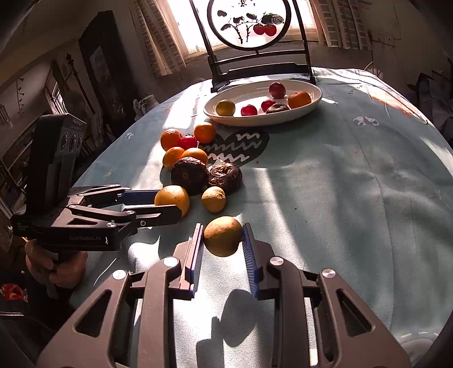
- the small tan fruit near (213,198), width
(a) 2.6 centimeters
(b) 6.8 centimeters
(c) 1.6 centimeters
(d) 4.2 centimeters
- a
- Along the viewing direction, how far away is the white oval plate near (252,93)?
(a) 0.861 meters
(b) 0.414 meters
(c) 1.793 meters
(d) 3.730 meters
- b
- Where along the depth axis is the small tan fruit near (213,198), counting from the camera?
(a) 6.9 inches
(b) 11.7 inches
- a
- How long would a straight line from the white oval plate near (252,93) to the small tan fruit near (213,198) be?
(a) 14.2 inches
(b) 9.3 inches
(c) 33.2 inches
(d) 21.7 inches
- a
